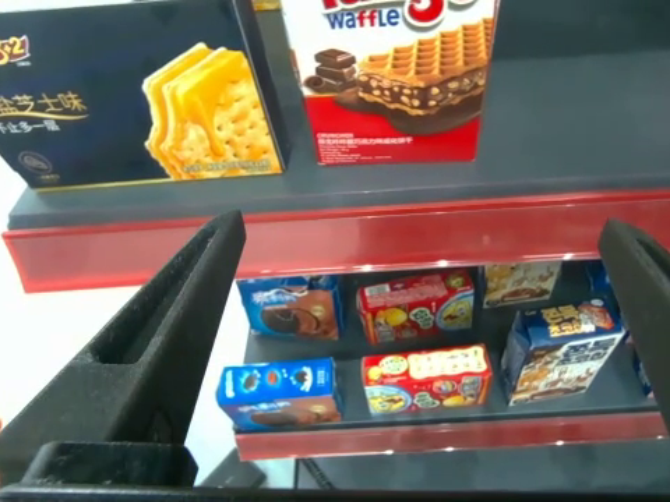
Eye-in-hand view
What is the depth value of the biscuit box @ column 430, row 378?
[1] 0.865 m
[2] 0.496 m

[2]

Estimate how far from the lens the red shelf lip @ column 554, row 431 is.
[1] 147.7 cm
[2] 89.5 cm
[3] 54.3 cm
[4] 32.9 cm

[3]

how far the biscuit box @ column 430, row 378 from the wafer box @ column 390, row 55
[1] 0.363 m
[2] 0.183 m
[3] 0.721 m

[1]

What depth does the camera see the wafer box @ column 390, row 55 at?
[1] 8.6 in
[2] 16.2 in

[1]

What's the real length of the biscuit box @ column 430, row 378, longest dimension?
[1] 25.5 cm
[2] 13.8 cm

[2]

